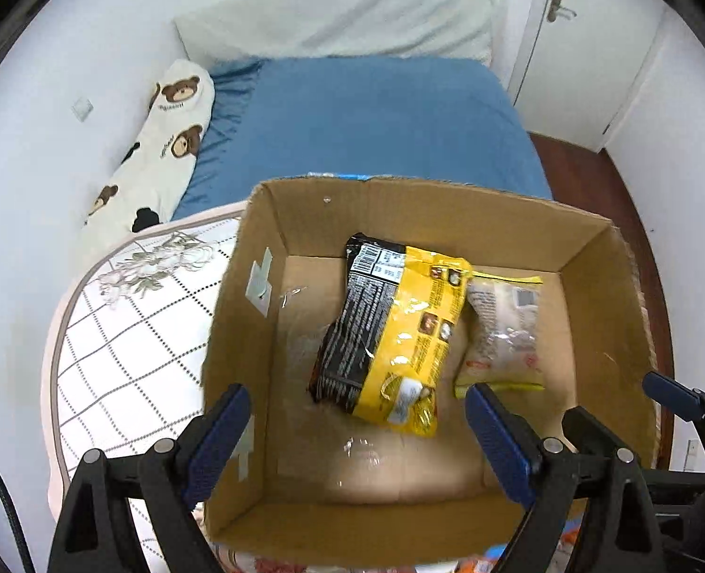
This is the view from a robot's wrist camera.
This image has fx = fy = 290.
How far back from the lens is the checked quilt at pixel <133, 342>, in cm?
~23.6 centimeters.
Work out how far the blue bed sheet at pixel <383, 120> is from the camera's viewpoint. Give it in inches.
~32.2 inches.
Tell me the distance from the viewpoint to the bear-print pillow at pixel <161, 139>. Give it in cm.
~78.8 centimeters.
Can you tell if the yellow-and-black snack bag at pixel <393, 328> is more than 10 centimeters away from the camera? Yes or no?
Yes.
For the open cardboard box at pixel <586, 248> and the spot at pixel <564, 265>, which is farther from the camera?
The spot at pixel <564, 265>.
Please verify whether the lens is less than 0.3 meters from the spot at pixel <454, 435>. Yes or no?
Yes.
